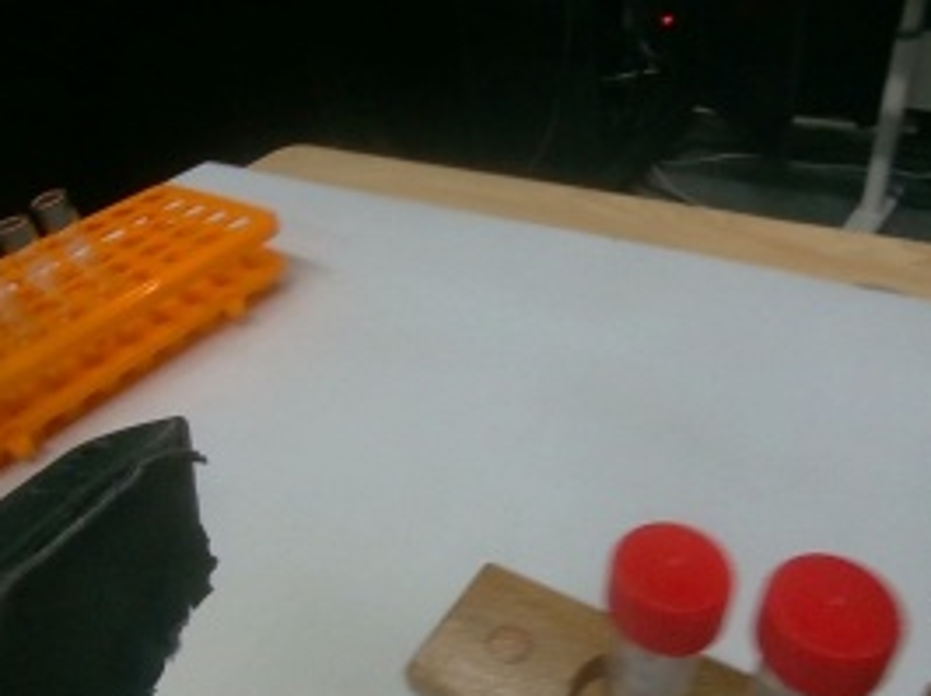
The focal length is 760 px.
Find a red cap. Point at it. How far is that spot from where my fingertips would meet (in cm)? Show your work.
Where the fingertips would meet: pixel (548, 462), depth ≈ 11.2 cm
Red cap: pixel (666, 571), depth ≈ 12.4 cm
Forward = object depth - fingertip depth = 12.4 - 11.2 = 1.2 cm
Right of the fingertips ≈ 2.0 cm
Down from the fingertips ≈ 1.9 cm
Distance = sqrt(forward^2 + right^2 + down^2) = sqrt(1.2^2 + 2.0^2 + 1.9^2) = 3.0 cm
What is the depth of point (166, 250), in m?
0.431
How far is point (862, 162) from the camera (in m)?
1.863
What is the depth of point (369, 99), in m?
1.666
